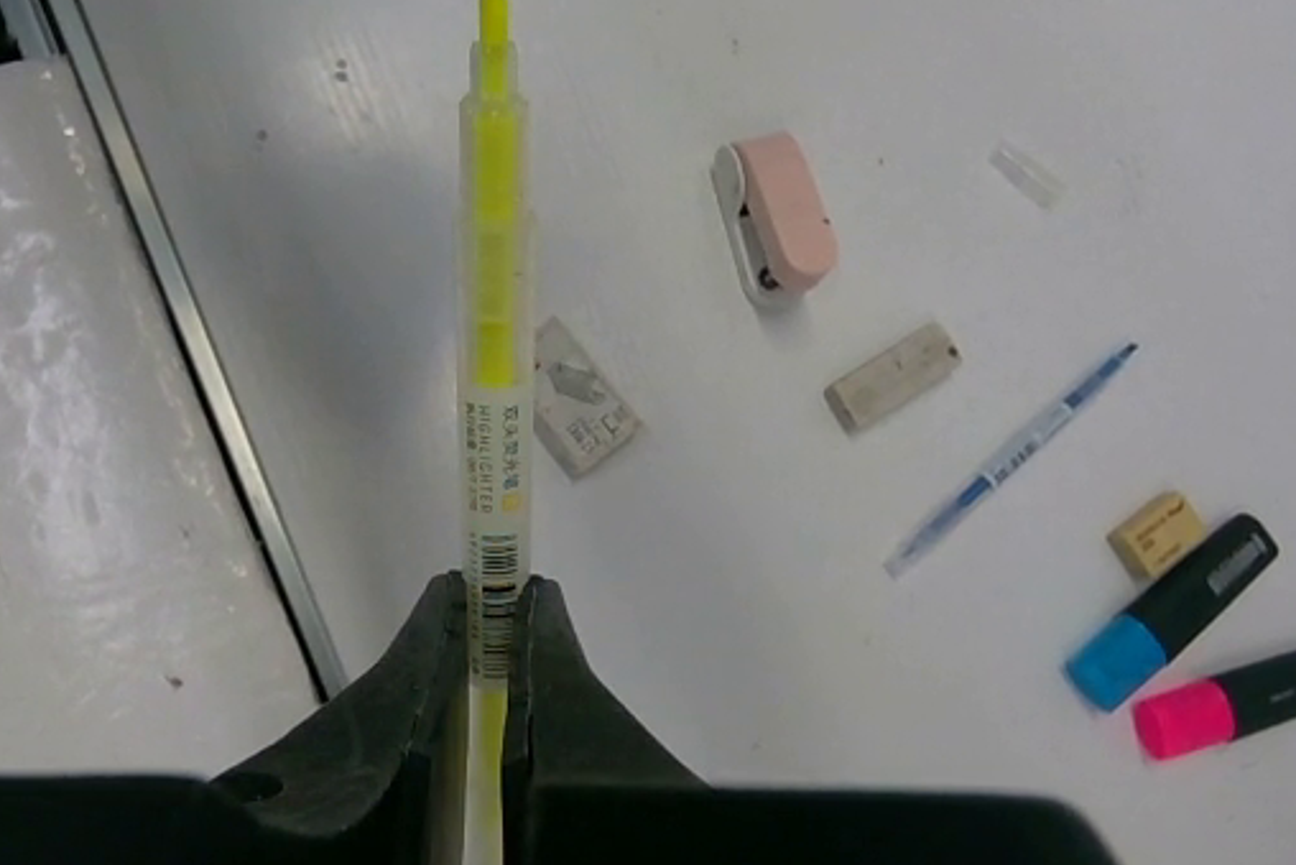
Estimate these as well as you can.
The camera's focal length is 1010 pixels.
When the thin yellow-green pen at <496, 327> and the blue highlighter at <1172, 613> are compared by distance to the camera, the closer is the thin yellow-green pen.
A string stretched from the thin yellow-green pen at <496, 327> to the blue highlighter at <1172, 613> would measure 15.5 in.
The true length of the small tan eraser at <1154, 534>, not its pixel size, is 1.4 in.
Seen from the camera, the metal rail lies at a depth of 14.9 in.
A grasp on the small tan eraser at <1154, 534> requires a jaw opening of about 1.0 in.
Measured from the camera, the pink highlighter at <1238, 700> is 15.9 in away.
